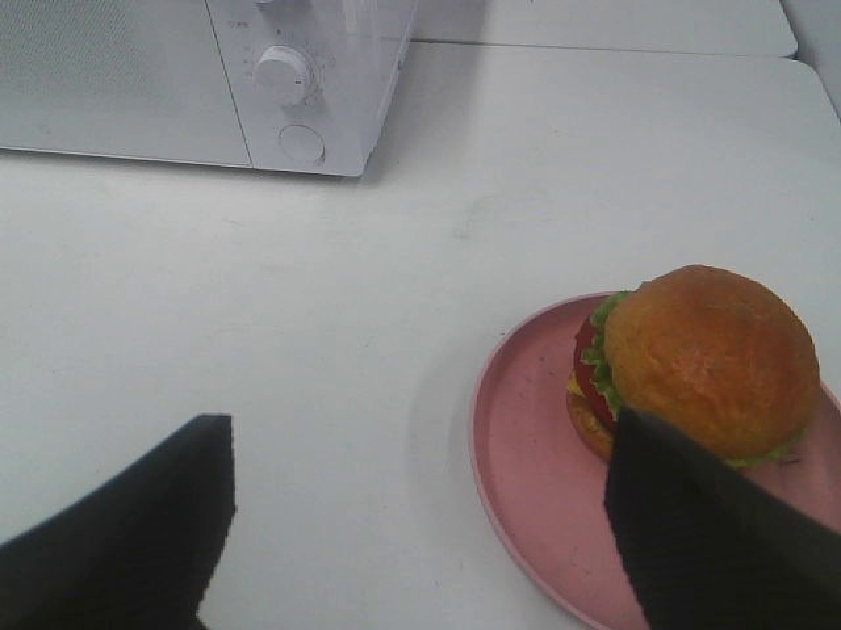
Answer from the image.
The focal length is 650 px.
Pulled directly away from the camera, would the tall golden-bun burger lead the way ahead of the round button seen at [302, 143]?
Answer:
no
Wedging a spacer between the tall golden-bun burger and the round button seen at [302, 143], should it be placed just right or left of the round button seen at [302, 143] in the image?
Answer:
right
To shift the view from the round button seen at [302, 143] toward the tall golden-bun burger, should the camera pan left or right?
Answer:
right
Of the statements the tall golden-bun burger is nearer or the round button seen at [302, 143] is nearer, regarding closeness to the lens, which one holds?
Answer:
the tall golden-bun burger is nearer
